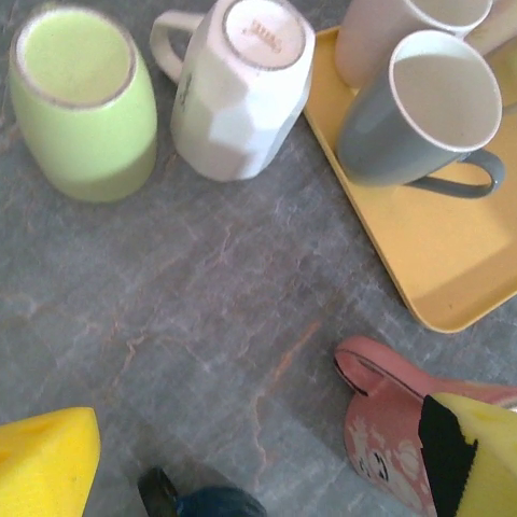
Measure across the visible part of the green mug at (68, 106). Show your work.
Physical size: about 7.2 cm
Edges: (18, 122), (150, 81)
Size in the image = sqrt((150 - 18)^2 + (122 - 81)^2) = 138 px
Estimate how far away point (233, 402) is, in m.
0.293
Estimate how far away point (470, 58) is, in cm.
26.9
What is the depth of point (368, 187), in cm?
34.7
